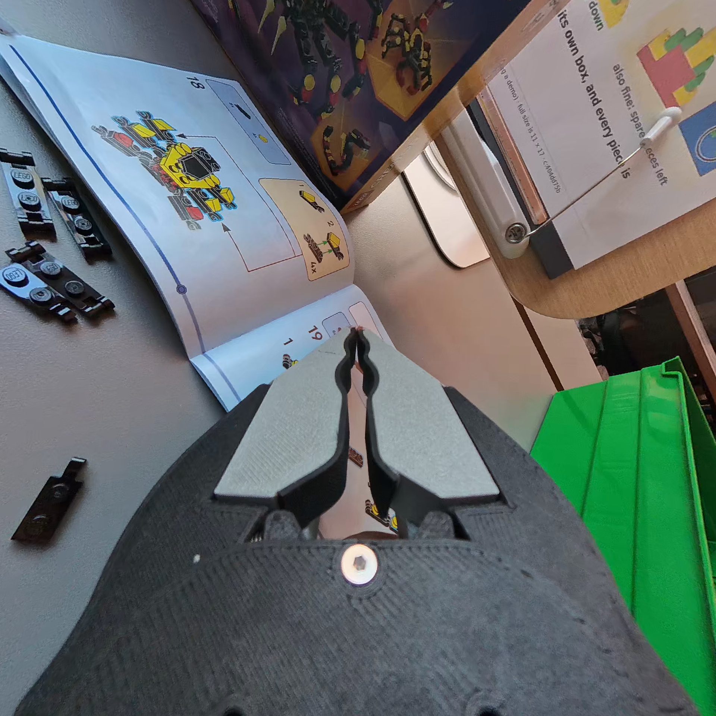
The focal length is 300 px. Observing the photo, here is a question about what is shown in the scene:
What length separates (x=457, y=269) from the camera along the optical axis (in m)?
0.27

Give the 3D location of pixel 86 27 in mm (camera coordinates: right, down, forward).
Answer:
(-114, -139, 126)

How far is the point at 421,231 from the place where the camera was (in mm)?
250

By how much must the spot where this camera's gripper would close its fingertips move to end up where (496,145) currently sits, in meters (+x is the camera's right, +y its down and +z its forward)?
(0.082, -0.112, 0.025)

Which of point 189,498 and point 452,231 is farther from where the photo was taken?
point 452,231

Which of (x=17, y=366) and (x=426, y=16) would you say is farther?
(x=426, y=16)

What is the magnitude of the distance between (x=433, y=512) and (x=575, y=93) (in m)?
0.23

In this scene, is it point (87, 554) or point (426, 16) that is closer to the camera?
point (87, 554)

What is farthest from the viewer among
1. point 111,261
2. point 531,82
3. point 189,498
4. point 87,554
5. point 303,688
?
point 531,82

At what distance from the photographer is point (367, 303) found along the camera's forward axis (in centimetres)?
18.2

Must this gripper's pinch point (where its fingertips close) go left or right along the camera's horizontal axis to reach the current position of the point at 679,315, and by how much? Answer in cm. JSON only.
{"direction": "right", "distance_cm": 120.5}

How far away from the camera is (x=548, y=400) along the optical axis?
0.32 metres

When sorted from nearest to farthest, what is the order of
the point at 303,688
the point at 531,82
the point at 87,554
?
the point at 303,688
the point at 87,554
the point at 531,82

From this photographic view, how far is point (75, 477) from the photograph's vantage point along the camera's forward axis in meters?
0.09

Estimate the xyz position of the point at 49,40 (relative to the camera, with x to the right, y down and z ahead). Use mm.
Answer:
(-120, -123, 116)

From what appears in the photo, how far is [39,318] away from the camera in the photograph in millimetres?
95

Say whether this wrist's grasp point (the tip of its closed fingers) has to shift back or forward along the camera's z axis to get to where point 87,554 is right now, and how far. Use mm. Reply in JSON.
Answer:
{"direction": "back", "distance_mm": 64}

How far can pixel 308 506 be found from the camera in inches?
2.72

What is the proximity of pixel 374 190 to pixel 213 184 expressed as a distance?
0.321 feet

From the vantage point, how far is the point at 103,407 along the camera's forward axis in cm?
9.9

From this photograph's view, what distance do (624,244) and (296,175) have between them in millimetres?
200

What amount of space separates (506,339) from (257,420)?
277 millimetres

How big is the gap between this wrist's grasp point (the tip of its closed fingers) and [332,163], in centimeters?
9.8

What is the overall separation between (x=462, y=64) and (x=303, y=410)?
145mm

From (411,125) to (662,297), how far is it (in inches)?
66.73

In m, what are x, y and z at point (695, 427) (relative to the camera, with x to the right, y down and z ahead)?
(0.308, 0.063, 0.275)

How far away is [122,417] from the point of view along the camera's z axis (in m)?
0.10
